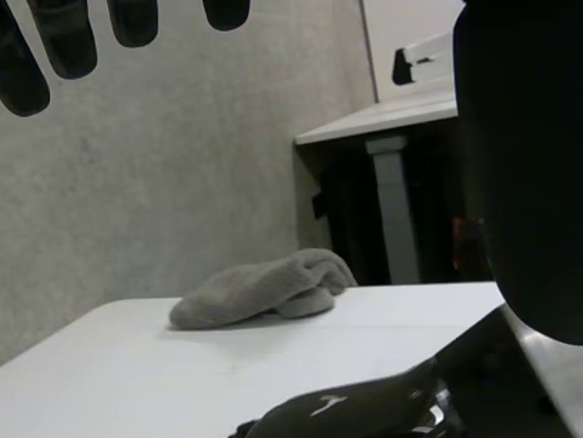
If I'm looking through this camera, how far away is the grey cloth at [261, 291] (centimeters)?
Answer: It's about 70.4 cm away.
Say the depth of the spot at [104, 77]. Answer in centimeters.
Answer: 102.7 cm from the camera.
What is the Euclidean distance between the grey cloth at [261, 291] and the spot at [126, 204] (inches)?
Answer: My estimate is 18.0 in.
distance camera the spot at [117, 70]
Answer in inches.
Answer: Roughly 41.8 in.
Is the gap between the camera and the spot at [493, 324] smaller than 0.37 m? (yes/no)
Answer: Yes
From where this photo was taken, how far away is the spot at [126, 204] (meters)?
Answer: That's 1.049 m.
